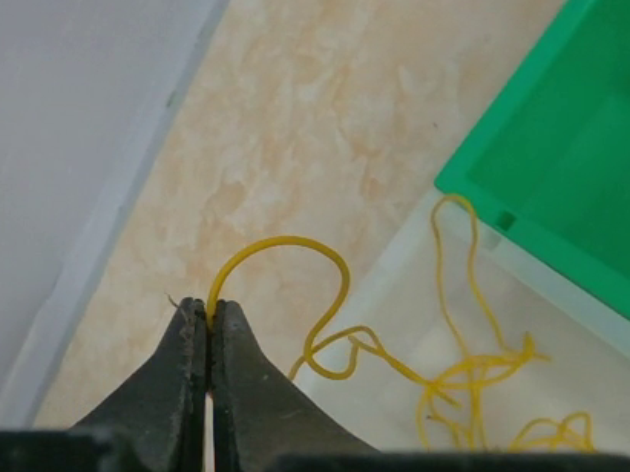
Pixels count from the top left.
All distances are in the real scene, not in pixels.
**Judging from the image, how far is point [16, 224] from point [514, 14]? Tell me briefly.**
About 14.1 in apart.

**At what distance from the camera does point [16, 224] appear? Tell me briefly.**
It's 18.4 in away.

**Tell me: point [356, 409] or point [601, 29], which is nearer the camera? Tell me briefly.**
Point [601, 29] is nearer.

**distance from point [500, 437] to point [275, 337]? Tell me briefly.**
My estimate is 5.5 in.

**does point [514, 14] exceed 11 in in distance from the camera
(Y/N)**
Y

